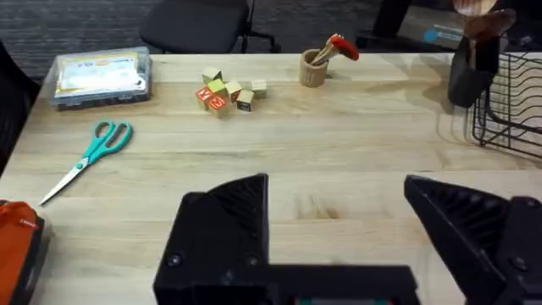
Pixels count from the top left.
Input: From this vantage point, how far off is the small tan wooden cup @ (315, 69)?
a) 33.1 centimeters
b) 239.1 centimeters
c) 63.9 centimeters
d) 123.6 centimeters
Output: c)
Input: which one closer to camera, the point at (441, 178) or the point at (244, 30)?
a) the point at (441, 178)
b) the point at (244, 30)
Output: a)
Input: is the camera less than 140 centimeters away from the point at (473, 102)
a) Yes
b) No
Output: a)
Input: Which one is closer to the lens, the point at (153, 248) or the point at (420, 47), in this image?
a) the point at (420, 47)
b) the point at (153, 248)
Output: b)
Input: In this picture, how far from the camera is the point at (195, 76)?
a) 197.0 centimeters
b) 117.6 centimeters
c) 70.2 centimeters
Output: c)
